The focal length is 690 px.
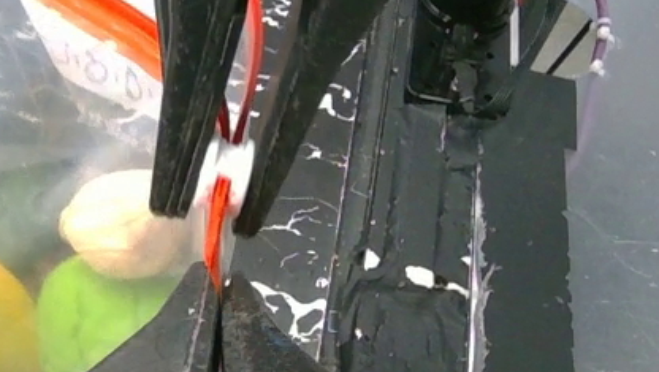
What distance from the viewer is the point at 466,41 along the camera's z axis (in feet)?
1.647

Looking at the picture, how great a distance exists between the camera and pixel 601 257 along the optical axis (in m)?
0.429

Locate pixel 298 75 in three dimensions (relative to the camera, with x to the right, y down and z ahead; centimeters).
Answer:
(-0.6, -2.0, 12.2)

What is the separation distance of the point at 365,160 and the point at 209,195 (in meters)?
0.305

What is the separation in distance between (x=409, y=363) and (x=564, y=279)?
0.356 ft

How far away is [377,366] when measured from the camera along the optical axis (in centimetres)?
36.9

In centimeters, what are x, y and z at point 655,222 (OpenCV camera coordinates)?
(19.7, 2.3, 45.1)

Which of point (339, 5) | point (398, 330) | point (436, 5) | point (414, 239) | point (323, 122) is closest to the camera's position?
point (339, 5)

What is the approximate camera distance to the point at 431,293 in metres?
0.398

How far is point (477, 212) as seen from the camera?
43.4cm

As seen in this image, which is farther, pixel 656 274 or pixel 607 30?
pixel 607 30

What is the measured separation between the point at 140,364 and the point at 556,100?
0.450m

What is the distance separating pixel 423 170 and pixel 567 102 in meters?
0.123

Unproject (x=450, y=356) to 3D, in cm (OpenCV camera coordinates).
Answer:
(6.3, 9.2, 37.8)

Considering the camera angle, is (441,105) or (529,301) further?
(441,105)

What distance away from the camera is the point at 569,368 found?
0.383 metres

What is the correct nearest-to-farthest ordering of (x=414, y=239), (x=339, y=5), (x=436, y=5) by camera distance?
(x=339, y=5) < (x=414, y=239) < (x=436, y=5)

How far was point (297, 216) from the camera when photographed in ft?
1.351

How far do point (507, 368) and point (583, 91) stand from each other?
221mm

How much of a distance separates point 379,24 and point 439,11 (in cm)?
4.3

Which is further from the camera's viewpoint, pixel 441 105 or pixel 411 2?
pixel 411 2

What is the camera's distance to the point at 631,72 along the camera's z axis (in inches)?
20.60

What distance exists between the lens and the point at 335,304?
0.385 metres
